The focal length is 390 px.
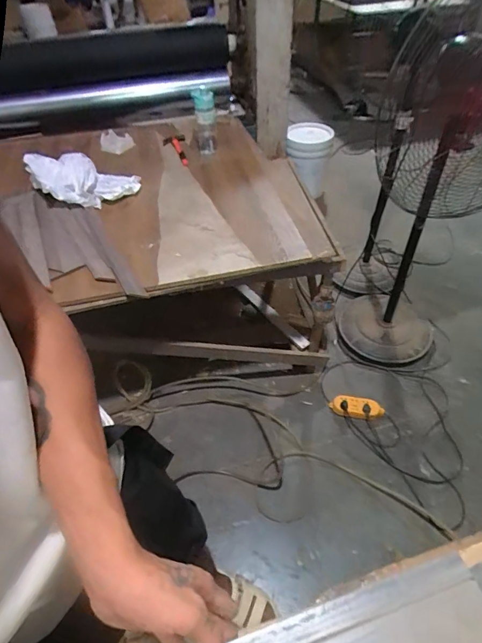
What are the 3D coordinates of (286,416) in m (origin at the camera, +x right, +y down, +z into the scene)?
(0.173, 0.359, 1.478)

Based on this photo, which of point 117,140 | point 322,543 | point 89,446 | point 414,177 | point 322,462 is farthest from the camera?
point 117,140

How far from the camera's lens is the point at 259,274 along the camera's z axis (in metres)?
1.147

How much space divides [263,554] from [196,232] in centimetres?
99.9

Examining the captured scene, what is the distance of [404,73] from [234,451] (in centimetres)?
138.1

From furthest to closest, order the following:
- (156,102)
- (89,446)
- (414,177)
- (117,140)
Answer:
(156,102)
(117,140)
(414,177)
(89,446)

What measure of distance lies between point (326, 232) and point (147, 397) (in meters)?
0.907

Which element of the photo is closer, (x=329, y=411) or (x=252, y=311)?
(x=329, y=411)

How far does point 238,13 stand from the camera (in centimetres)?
174.9

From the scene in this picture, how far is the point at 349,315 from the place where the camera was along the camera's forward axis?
1.691 meters

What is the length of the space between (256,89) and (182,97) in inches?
14.09

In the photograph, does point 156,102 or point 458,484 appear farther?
point 156,102

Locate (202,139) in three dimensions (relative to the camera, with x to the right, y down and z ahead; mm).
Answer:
(-148, -690, 1492)

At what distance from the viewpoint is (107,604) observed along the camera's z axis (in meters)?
0.305

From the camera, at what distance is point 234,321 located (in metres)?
1.620

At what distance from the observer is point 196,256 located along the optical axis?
1130 mm

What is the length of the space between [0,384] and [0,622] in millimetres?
215

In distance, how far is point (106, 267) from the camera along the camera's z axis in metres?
1.079

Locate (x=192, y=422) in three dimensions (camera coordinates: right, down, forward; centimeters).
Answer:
(-18.1, 37.5, 146.4)

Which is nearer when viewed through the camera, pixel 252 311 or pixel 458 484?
pixel 458 484

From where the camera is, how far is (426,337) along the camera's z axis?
161.6 cm

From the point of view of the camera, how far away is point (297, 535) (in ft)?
4.007

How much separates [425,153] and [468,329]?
95.4 centimetres
